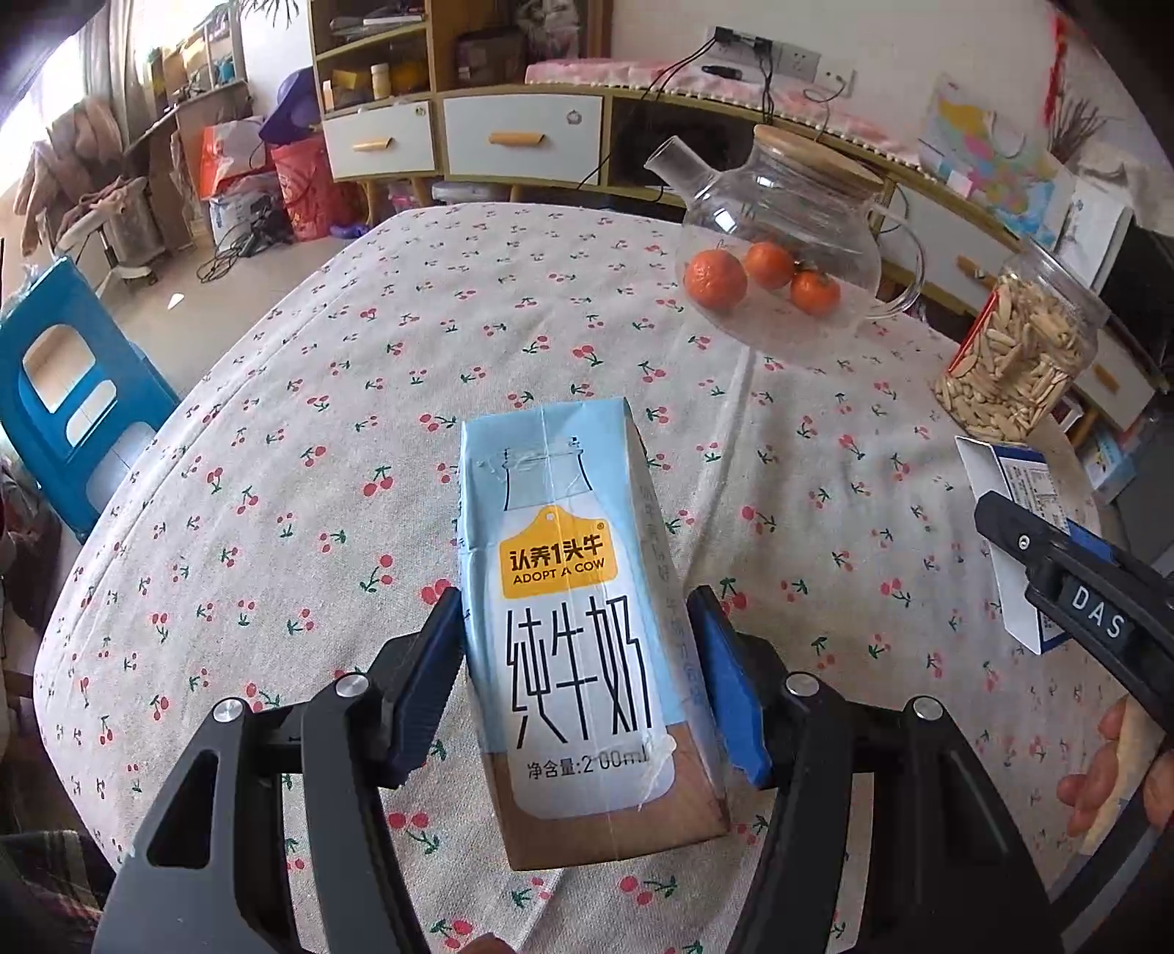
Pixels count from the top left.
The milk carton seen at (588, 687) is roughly 4.9 cm across.
